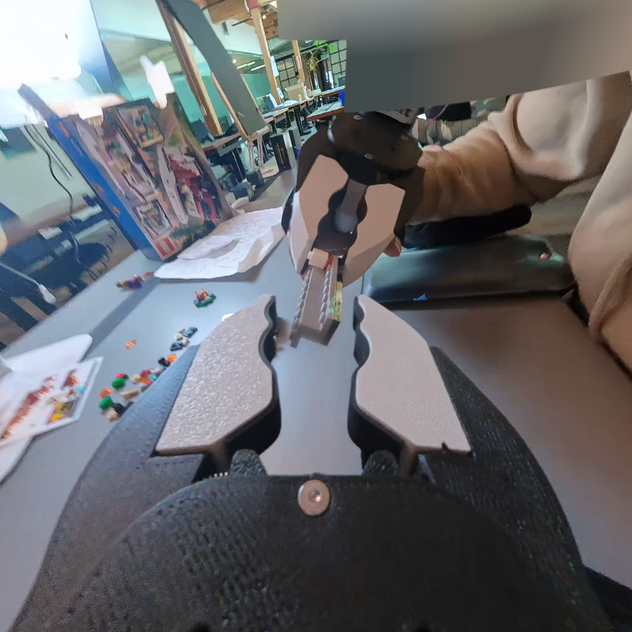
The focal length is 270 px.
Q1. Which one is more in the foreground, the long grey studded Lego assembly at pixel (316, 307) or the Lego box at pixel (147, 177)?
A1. long grey studded Lego assembly

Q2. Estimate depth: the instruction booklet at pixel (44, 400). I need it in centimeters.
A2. 30.4

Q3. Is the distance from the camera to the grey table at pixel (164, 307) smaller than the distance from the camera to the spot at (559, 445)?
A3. No.

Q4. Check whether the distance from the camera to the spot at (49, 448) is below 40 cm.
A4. Yes.

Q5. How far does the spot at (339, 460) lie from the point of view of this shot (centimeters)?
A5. 19.1

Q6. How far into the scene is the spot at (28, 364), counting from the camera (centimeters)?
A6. 37.1

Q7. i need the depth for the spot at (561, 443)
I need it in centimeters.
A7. 16.9

